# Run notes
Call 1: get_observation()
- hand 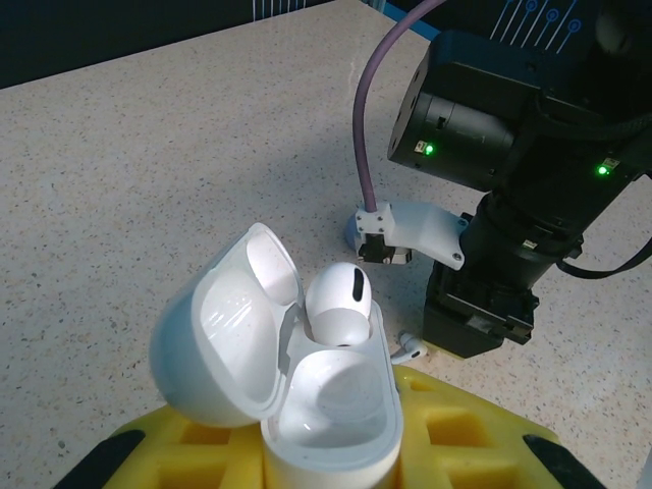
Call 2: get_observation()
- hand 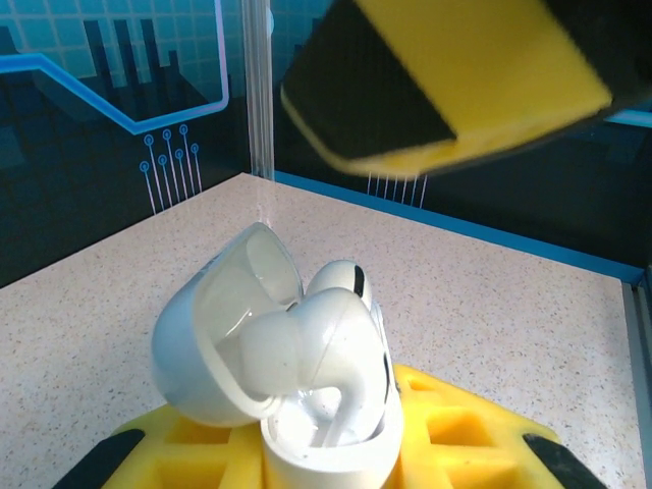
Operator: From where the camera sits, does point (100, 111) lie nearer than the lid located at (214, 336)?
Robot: no
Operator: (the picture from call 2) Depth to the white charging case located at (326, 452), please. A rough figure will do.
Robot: 5 cm
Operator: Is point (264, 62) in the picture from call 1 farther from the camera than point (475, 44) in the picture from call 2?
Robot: yes
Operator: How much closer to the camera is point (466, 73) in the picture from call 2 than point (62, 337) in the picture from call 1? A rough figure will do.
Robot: 24 cm
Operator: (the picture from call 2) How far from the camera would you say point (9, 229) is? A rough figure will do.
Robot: 50 cm
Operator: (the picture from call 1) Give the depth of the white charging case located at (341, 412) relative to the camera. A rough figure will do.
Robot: 6 cm
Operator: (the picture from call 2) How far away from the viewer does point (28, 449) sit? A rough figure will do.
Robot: 33 cm
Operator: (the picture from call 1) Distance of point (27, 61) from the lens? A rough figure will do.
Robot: 46 cm
